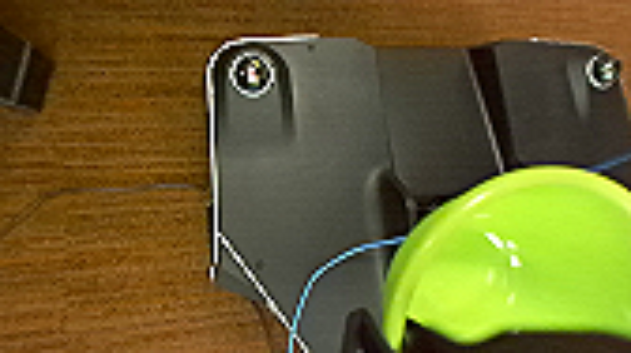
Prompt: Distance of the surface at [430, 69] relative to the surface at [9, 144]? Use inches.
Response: 29.2

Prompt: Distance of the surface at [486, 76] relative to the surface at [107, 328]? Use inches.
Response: 32.1

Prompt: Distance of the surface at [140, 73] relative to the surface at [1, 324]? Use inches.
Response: 20.3

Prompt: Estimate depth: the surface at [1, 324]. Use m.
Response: 0.600

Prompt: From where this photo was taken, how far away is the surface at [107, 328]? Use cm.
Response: 65.3

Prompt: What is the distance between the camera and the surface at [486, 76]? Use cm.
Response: 53.5

